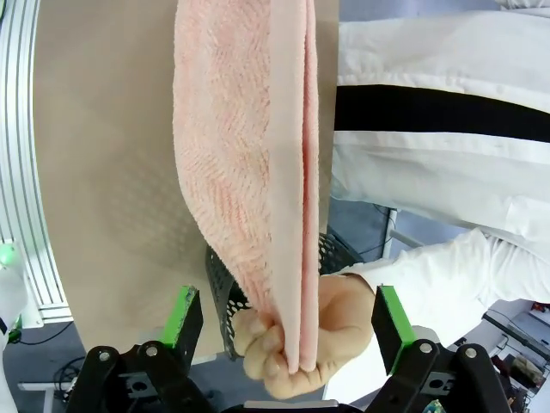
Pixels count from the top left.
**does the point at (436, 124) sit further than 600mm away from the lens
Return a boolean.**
False

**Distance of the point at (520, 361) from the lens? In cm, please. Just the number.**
386.5

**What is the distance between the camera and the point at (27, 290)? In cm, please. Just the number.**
57.5

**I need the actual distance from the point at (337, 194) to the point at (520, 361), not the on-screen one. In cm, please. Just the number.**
597.6

